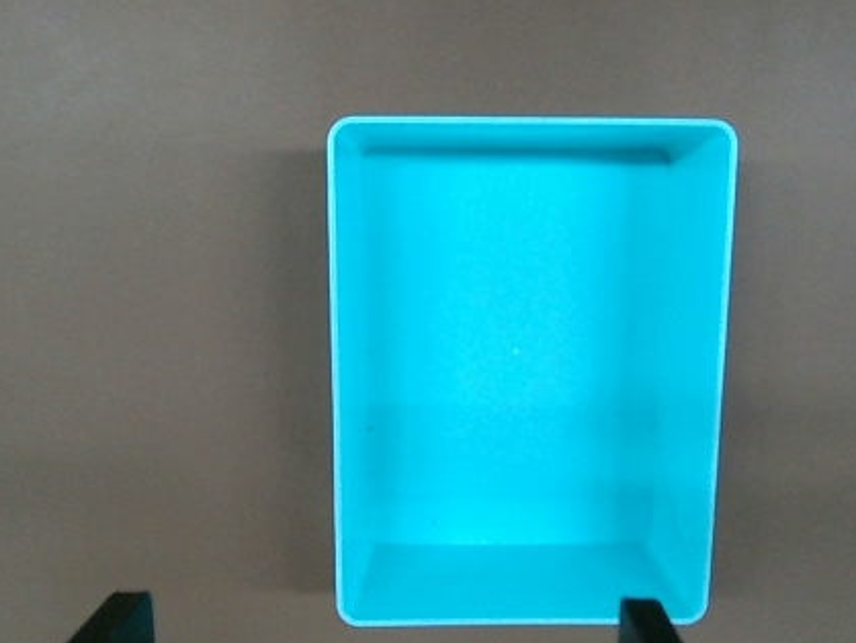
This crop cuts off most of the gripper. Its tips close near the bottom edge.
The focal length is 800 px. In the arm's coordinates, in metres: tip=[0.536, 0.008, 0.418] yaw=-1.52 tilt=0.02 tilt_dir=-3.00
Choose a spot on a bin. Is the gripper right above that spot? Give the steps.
Bin: pixel (533, 125)
Spot straight below the gripper: (423, 330)
Offset right in the picture: about 0.067 m
Offset up in the picture: about 0.133 m
Picture right, in the arm's axes = (cos(yaw), sin(yaw)) = (cos(-1.52), sin(-1.52)) = (0.051, -0.999)
Picture up, in the arm's axes = (-sin(yaw), cos(yaw)) = (0.999, 0.051)
Move = offset right * picture right + offset up * picture up = 0.067 * (0.051, -0.999) + 0.133 * (0.999, 0.051) = (0.136, -0.060) m
New position = tip + move = (0.536, 0.008) + (0.136, -0.060) = (0.672, -0.052) m
Length of the move = sqrt(0.136^2 + (-0.060)^2) = 0.149 m
Lined up (within 0.02 m)? 0.149 >= 0.02, so no
